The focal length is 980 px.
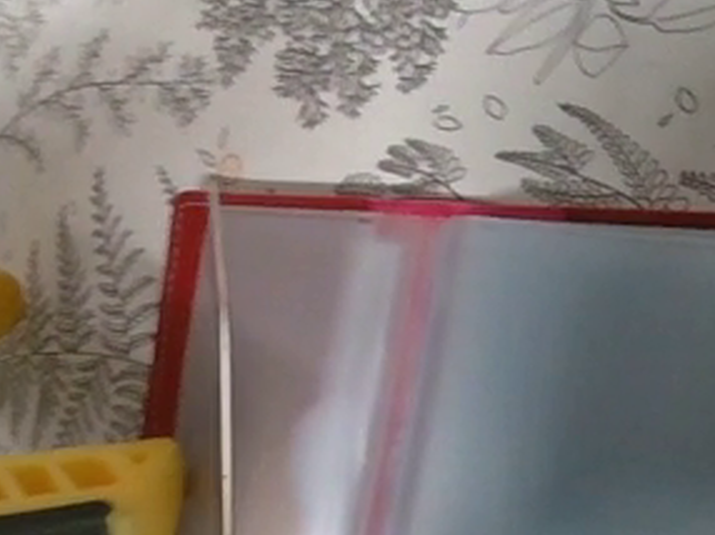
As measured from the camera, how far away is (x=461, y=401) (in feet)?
0.57

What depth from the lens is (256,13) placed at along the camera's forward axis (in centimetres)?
23.1

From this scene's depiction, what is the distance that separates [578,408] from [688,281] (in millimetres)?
25

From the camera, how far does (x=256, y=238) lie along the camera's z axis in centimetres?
21.7

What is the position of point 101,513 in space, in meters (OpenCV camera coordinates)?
(-0.047, 0.045, 0.171)

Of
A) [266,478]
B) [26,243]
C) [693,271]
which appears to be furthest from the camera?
[26,243]

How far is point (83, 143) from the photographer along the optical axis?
0.28m

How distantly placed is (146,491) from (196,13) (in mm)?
124

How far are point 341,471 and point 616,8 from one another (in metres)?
0.10

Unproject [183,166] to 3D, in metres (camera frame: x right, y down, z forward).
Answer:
(-0.043, -0.025, 0.242)

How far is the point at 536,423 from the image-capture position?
0.16m

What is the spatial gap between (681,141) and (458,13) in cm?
5.3

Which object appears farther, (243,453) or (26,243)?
(26,243)

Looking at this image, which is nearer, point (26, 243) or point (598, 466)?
point (598, 466)

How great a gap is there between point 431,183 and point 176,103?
8.8cm

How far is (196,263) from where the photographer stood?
0.23 m

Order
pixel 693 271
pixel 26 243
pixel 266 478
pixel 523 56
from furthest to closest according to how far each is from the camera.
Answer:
pixel 26 243, pixel 266 478, pixel 523 56, pixel 693 271

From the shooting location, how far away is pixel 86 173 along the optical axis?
272 millimetres

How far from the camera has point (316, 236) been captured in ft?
0.68

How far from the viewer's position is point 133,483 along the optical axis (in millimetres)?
184

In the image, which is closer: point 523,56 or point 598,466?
point 598,466

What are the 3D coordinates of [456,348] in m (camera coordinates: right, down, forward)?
(0.017, 0.015, 0.177)

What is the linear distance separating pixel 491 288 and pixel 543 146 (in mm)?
26
